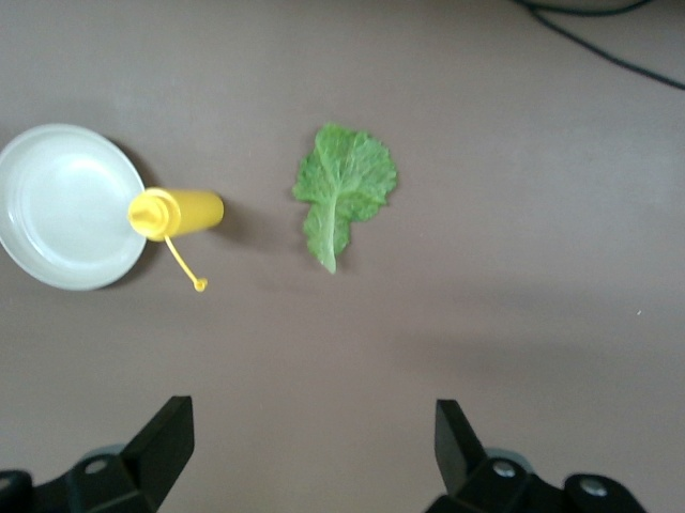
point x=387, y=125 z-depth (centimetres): 50.2
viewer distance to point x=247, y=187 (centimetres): 51.9
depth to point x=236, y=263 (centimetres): 53.5
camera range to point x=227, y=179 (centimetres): 51.8
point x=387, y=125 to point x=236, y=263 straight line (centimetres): 25.8
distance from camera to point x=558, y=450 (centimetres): 56.5
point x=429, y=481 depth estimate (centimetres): 57.9
